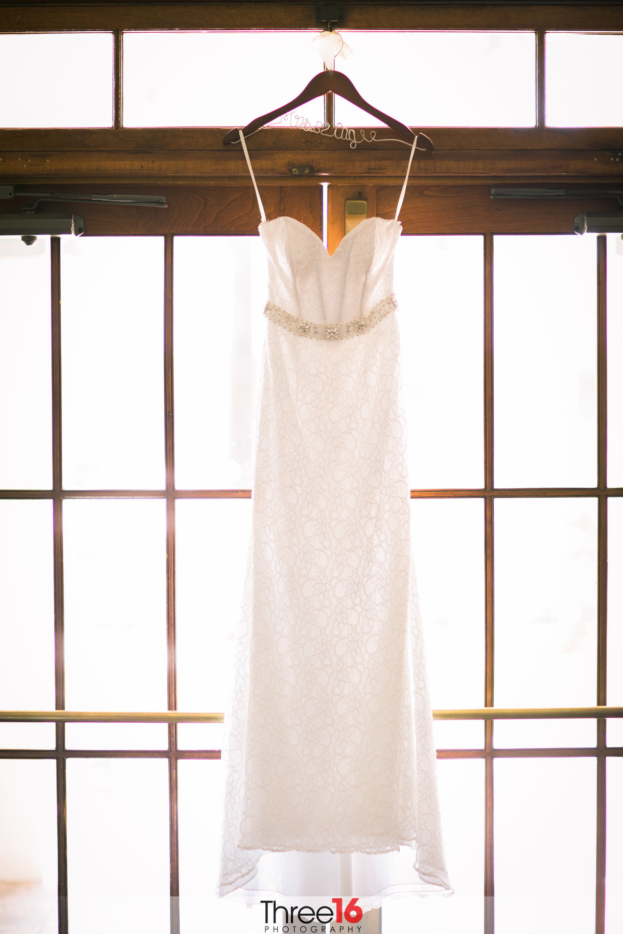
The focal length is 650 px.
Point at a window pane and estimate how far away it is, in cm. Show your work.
Pixel: (112, 362)
Opposite edges: (112, 237), (114, 488)
Span in the image = √((114 − 112)² + (488 − 237)²) = 251 px
Actual span ≈ 62.0 cm
Depth = focal length × actual span ÷ span in the image = 650 × 62.0 ÷ 251 = 160.6 cm
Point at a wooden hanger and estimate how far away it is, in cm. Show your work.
Pixel: (341, 90)
Opposite edges: (229, 131), (431, 140)
Span in the image = √((431 − 229)² + (140 − 131)²) = 202 px
Actual span ≈ 42.1 cm
Depth = focal length × actual span ÷ span in the image = 650 × 42.1 ÷ 202 = 135.5 cm
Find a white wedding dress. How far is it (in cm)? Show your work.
Pixel: (330, 600)
Opposite edges: (330, 891), (409, 163)
Span in the image = √((409 − 330)² + (891 − 163)²) = 732 px
Actual span ≈ 155.0 cm
Depth = focal length × actual span ÷ span in the image = 650 × 155.0 ÷ 732 = 137.6 cm
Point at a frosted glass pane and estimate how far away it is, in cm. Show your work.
Pixel: (545, 361)
Opposite edges: (543, 236), (545, 485)
Span in the image = √((545 − 543)² + (485 − 236)²) = 249 px
Actual span ≈ 62.3 cm
Depth = focal length × actual span ÷ span in the image = 650 × 62.3 ÷ 249 = 162.6 cm
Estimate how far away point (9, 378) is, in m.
1.611
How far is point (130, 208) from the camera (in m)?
1.570
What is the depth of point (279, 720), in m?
1.355
